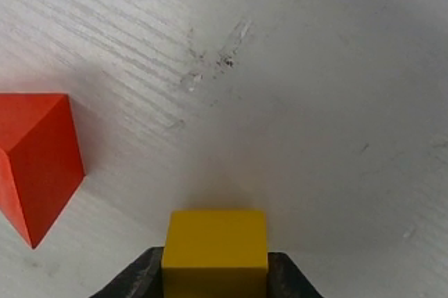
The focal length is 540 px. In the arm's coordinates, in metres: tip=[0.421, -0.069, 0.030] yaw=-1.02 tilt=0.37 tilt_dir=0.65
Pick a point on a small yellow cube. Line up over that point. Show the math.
Small yellow cube: pixel (215, 275)
Spot straight below the gripper: (218, 261)
Offset right in the picture ≈ 0.002 m
Offset up in the picture ≈ 0.011 m (measured in the arm's xy plane; from this camera angle, the point appears below the landing spot)
Picture right, in the arm's axes = (cos(yaw), sin(yaw)) = (cos(-1.02), sin(-1.02)) = (0.523, -0.852)
Picture up, in the arm's axes = (-sin(yaw), cos(yaw)) = (0.852, 0.523)
Move = offset right · picture right + offset up · picture up = 0.002 · (0.523, -0.852) + 0.011 · (0.852, 0.523) = (0.010, 0.004) m
Goal = tip + move = (0.421, -0.069) + (0.010, 0.004) = (0.431, -0.065) m
Distance to move = √(0.010² + 0.004²) = 0.011 m
Lined up to begin with (within 0.02 m)? 0.011 < 0.02, so yes
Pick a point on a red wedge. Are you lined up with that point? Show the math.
Red wedge: pixel (15, 161)
Spot straight below the gripper: (218, 261)
Offset right in the picture ≈ -0.040 m
Offset up in the picture ≈ 0.040 m
Picture right, in the arm's axes = (cos(yaw), sin(yaw)) = (cos(-1.02), sin(-1.02)) = (0.523, -0.852)
Picture up, in the arm's axes = (-sin(yaw), cos(yaw)) = (0.852, 0.523)
Move = offset right · picture right + offset up · picture up = -0.040 · (0.523, -0.852) + 0.040 · (0.852, 0.523) = (0.013, 0.055) m
Goal = tip + move = (0.421, -0.069) + (0.013, 0.055) = (0.434, -0.014) m
Distance to move = √(0.013² + 0.055²) = 0.057 m
Lined up (within 0.02 m)? 0.057 ≥ 0.02, so no
